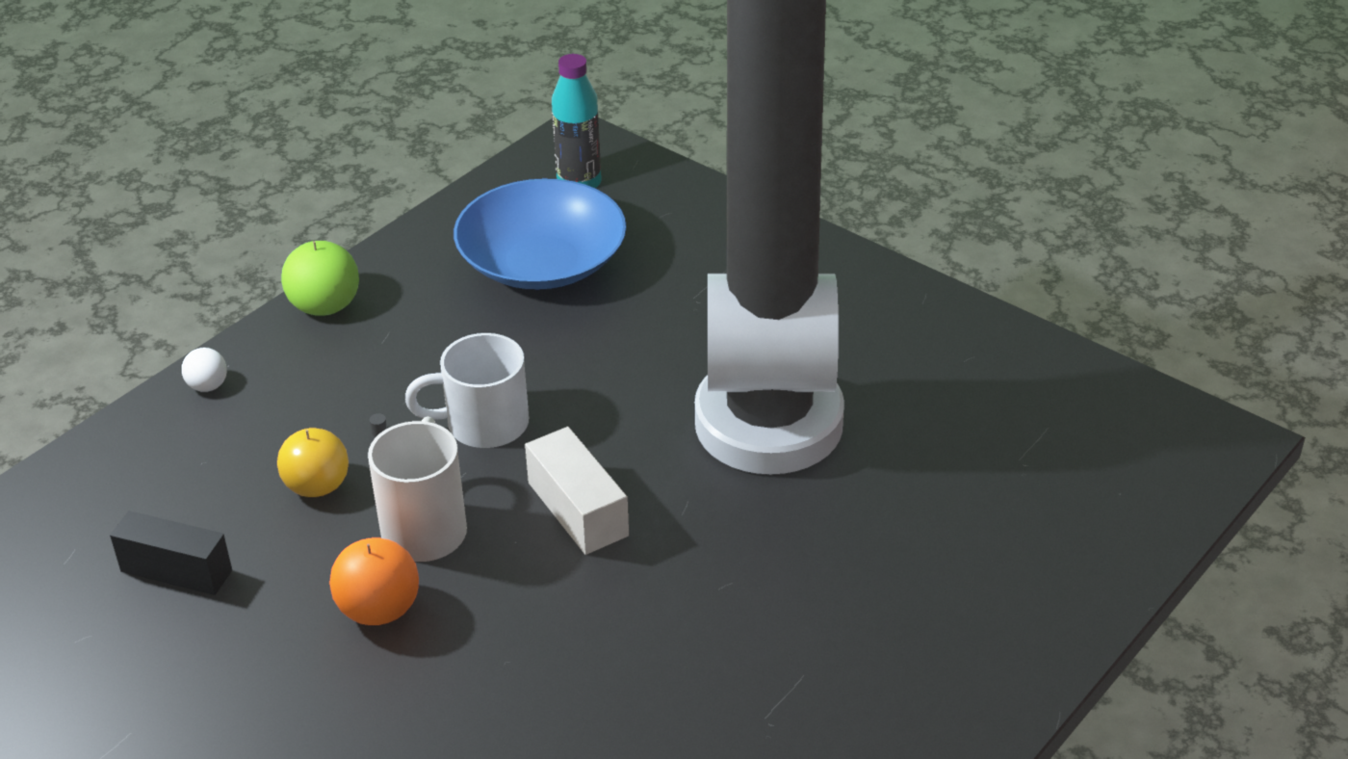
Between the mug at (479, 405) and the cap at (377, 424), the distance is 0.4 ft.
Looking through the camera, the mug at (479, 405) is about 5.8 ft away.
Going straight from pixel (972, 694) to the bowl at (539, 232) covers 2.5 ft.
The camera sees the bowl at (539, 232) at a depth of 6.7 ft.
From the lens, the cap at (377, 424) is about 5.9 ft away.
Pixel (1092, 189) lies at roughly 10.8 ft from the camera.
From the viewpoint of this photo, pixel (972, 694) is 5.2 ft away.
